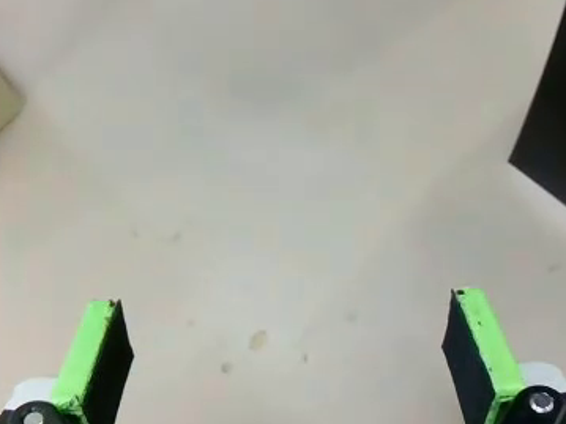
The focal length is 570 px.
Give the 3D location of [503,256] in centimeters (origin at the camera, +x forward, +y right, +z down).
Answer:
(29.8, 12.0, 2.5)

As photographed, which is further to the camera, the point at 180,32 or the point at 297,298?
the point at 180,32

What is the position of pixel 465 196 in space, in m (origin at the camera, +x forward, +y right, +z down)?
(0.313, 0.103, -0.008)

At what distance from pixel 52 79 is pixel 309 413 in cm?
29.3

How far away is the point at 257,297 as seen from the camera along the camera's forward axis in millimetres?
312

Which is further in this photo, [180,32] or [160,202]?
[180,32]

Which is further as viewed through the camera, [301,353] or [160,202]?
[160,202]

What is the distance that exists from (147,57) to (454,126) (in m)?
0.213

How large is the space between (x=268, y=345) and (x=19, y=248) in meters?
0.175

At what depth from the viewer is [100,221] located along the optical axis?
1.130ft

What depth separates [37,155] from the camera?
1.214 ft

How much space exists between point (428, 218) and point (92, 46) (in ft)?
0.882

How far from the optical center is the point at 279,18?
1.241ft

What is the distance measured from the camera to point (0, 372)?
12.50 inches

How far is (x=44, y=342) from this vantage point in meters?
0.321

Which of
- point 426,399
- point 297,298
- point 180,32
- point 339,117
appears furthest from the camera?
point 180,32

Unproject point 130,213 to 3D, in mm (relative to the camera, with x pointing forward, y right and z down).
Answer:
(343, -93, 2)

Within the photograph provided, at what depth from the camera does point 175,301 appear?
318mm

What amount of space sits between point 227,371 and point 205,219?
0.089 metres

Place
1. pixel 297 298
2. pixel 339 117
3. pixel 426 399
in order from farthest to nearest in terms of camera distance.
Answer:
pixel 339 117 → pixel 297 298 → pixel 426 399

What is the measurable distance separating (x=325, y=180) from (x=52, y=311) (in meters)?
0.182

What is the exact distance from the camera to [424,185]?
0.320 metres

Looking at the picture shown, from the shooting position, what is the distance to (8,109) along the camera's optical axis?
1.241 feet
